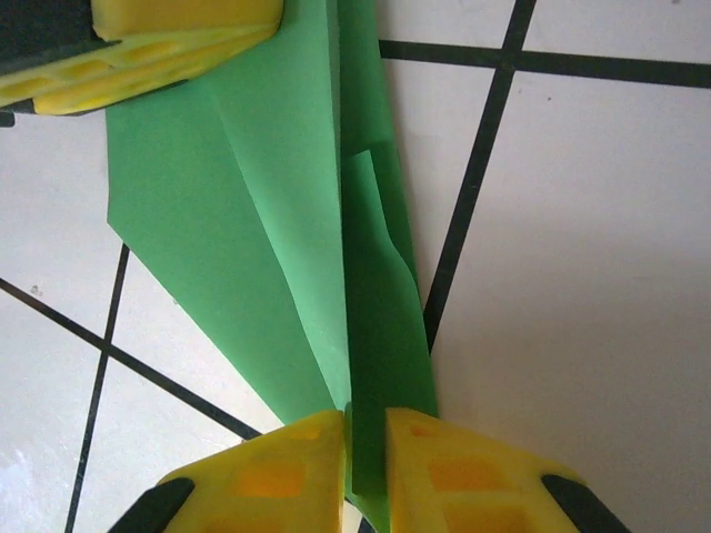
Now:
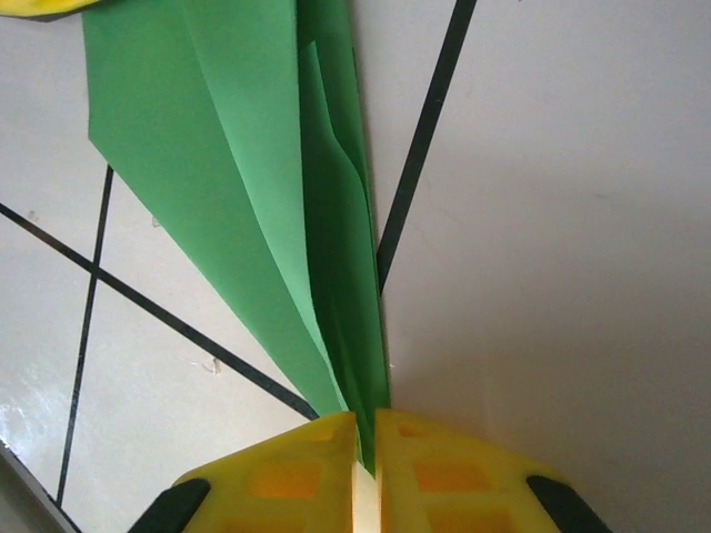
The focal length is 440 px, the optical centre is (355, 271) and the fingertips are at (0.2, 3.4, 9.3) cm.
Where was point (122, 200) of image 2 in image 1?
[138, 279]
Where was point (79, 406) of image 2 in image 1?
[83, 492]
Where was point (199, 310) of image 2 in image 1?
[224, 389]
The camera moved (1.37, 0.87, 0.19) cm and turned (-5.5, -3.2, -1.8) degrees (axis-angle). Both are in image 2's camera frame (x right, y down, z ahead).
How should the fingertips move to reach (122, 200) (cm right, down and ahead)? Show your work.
Same point in image 1: (138, 279)
Lens distortion: small
With the camera's turn undone = (138, 279) rotated by (5.5, 3.2, 1.8) degrees = (168, 231)
Shift in x = 168 - 122 = 46 px
Pixels from centre = 168 - 355 = -187 px
Depth = (focal length * move right - pixels from centre * move ahead) / shift = (440 * 1.37 - (-187) * 0.19) / 46 = (602.8 - (-35.53)) / 46 = 638.33 / 46 = 13.9 cm
Right of the camera = (x - centre x) * depth / focal length = (122 - 355) * 13.9 / 440 = -7.4 cm
Down from the camera = (y - centre y) * depth / focal length = (200 - 271) * 13.9 / 440 = -2.2 cm
From the fingertips = (right, down, depth) - fingertips = (-7.4, -2.2, 13.9) - (0.2, 3.4, 9.3) = (-7.6, -5.6, 4.6) cm
Would the fingertips close on that exact spot? no
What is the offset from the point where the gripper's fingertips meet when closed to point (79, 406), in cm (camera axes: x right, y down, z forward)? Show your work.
Same point in image 1: (83, 492)
Lens distortion: small
With the camera's turn undone = (83, 492) rotated by (5.5, 3.2, 1.8) degrees = (120, 428)
Shift in x = 120 - 79 = 41 px
Pixels from centre = 120 - 355 = -235 px
Depth = (focal length * move right - pixels from centre * move ahead) / shift = (440 * 1.37 - (-235) * 0.19) / 41 = (602.8 - (-44.65)) / 41 = 647.45 / 41 = 15.8 cm
Right of the camera = (x - centre x) * depth / focal length = (79 - 355) * 15.8 / 440 = -9.9 cm
Down from the camera = (y - centre y) * depth / focal length = (406 - 271) * 15.8 / 440 = 4.8 cm
From the fingertips = (right, down, depth) - fingertips = (-9.9, 4.8, 15.8) - (0.2, 3.4, 9.3) = (-10.1, 1.4, 6.5) cm
Would the fingertips close on that exact spot? no
